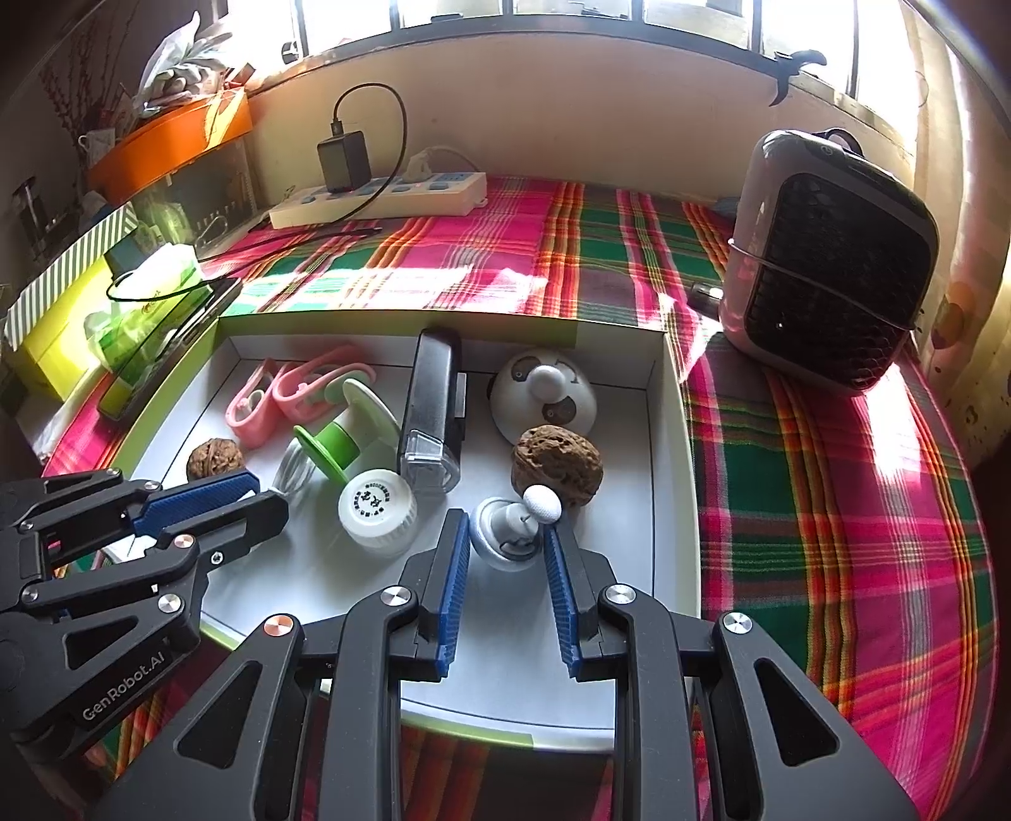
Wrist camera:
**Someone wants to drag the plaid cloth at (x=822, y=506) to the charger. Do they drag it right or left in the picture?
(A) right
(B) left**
B

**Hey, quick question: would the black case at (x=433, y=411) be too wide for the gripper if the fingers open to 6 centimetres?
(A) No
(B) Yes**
A

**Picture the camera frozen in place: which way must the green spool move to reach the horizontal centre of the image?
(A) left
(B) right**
B

